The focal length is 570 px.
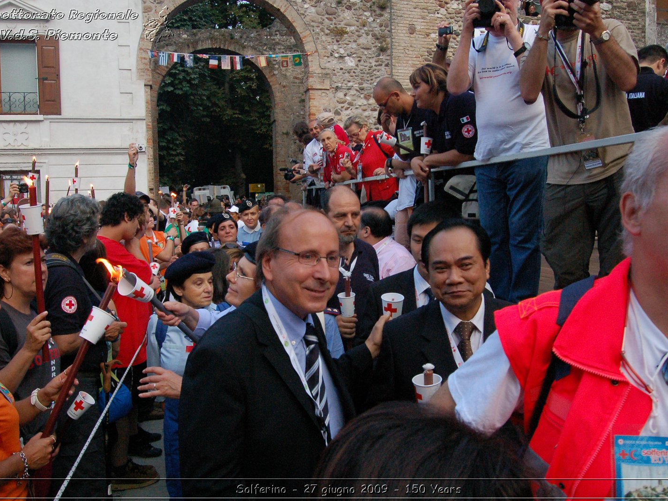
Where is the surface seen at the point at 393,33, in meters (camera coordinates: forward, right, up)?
(16.52, 1.73, 6.28)

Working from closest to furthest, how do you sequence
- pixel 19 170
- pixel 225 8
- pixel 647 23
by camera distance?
1. pixel 19 170
2. pixel 647 23
3. pixel 225 8

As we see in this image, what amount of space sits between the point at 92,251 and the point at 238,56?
16.7 m

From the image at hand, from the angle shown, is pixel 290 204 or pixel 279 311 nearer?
pixel 279 311

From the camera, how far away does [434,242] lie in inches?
126

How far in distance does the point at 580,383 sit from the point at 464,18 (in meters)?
3.50

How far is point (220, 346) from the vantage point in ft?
6.78

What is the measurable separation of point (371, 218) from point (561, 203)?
74.8 inches

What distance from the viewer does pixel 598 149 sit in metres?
3.40

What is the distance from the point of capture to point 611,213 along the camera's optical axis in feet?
11.2

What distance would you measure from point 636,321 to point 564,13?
263 centimetres

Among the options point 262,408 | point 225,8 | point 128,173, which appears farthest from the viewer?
point 225,8

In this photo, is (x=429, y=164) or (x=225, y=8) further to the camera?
(x=225, y=8)

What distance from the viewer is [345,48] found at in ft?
54.7

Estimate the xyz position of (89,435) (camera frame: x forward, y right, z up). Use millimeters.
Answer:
(3340, -1410, -1070)

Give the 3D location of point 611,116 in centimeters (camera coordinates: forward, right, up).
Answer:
(360, 177, 86)

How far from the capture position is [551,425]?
4.81 ft

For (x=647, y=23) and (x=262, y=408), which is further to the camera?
(x=647, y=23)

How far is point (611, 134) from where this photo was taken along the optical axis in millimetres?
3583

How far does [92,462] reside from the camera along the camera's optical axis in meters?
3.43

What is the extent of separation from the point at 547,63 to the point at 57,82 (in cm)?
1495

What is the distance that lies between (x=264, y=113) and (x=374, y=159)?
2582cm

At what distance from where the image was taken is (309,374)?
7.57 feet
